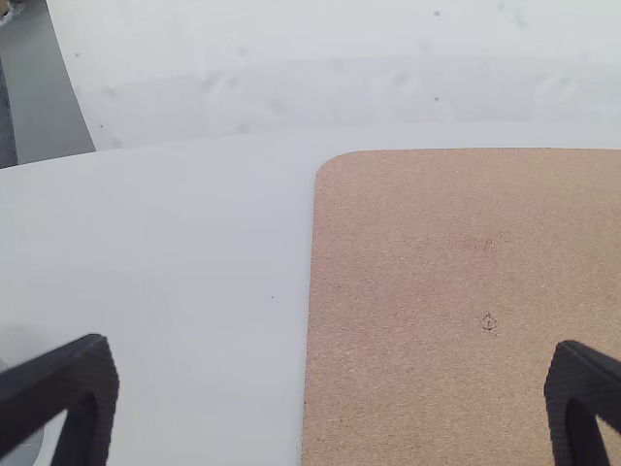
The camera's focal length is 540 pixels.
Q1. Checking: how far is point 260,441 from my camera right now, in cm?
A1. It's about 30.5 cm away.

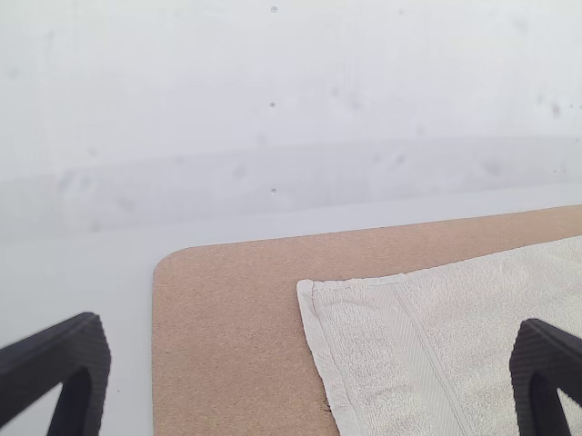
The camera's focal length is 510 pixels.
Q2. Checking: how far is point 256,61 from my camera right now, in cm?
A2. It's about 67.1 cm away.

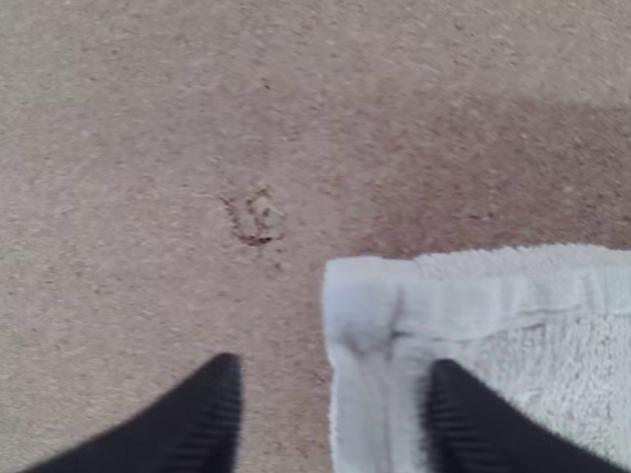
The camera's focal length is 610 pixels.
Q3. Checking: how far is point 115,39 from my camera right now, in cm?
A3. It's about 14.4 cm away.

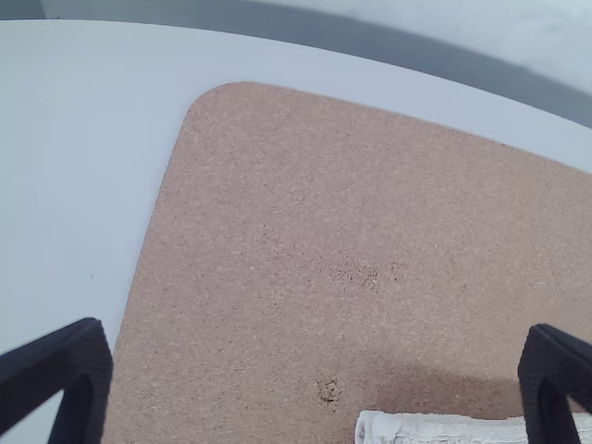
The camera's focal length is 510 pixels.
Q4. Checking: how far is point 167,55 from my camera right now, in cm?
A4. It's about 34.1 cm away.

